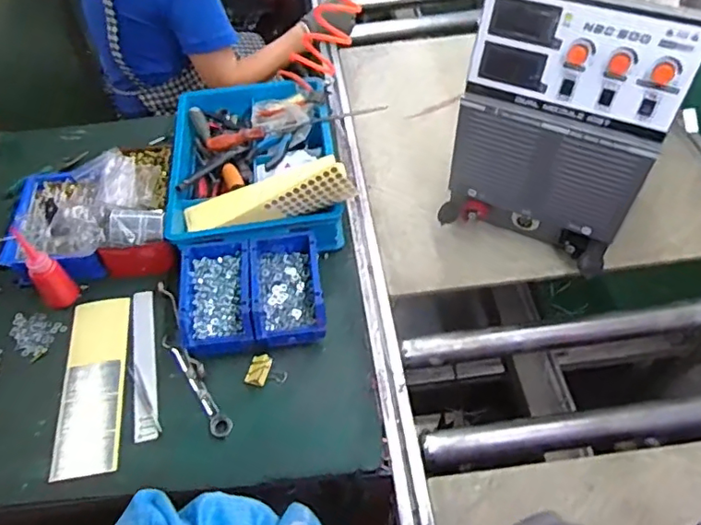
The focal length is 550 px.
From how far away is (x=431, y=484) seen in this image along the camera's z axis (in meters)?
0.71

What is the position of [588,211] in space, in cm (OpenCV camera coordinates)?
(35.0, -7.5, 82.7)

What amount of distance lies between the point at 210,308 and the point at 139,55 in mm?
728

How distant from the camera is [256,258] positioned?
849 millimetres

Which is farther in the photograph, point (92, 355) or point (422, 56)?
point (422, 56)

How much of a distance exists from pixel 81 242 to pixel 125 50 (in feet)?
1.91

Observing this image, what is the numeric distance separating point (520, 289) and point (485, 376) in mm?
187

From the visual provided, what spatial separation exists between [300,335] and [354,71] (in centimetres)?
71.7

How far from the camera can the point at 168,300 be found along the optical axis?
0.88m

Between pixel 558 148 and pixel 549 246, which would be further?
pixel 549 246

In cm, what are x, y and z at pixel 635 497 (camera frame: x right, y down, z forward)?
(36.0, 29.7, 71.1)

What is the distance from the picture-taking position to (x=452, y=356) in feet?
2.81

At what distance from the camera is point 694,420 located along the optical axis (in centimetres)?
81.7

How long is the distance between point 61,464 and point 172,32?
2.936ft

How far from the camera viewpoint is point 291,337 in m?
0.80

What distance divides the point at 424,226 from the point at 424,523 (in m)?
0.48

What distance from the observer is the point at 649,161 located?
0.73 metres

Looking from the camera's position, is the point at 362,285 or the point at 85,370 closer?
the point at 85,370

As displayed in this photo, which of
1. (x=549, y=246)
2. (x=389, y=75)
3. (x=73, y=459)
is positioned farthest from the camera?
(x=389, y=75)

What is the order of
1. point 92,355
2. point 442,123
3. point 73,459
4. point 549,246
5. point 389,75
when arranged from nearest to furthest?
point 73,459
point 92,355
point 549,246
point 442,123
point 389,75

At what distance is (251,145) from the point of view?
0.98 metres

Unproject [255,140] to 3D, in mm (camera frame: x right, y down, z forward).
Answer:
(-171, -218, 986)

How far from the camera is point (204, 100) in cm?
107.4
